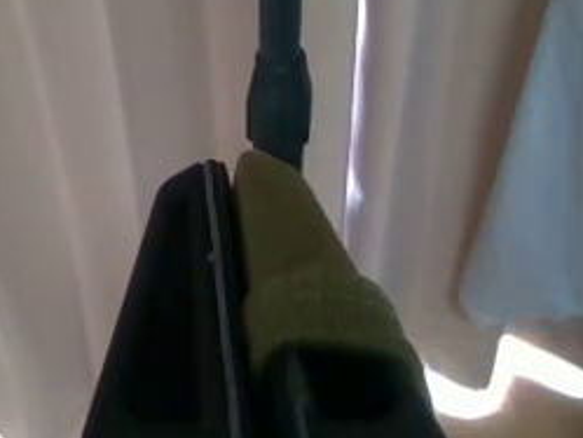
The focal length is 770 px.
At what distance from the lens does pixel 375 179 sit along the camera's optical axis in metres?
0.706

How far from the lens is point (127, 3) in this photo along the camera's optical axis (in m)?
0.556

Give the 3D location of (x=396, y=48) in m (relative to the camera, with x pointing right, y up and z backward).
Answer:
(0.078, 0.131, -0.610)

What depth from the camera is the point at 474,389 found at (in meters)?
1.041

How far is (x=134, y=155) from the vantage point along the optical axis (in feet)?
2.133

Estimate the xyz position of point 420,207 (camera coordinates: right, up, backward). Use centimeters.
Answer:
(11.8, 1.1, -75.8)

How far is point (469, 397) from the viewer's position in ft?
3.512

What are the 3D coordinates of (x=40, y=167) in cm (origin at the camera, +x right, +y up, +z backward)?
(-20.7, 4.3, -61.4)

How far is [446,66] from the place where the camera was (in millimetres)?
650

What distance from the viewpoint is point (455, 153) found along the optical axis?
0.716 metres

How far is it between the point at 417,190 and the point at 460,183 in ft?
0.128

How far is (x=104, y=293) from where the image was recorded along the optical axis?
0.748 meters

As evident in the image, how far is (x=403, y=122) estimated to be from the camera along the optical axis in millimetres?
668
